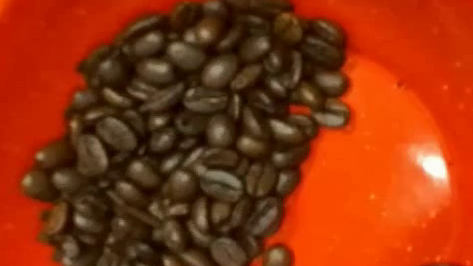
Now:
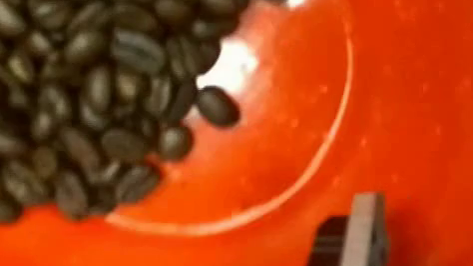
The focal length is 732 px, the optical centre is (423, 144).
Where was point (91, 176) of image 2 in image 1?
moved
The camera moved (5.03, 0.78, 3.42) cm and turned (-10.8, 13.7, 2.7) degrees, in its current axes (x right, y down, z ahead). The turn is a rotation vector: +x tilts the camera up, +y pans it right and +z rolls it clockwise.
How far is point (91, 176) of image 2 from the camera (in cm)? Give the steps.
Same point in image 1: it moved, so can't triangulate
Estimated depth ≈ 17.6 cm
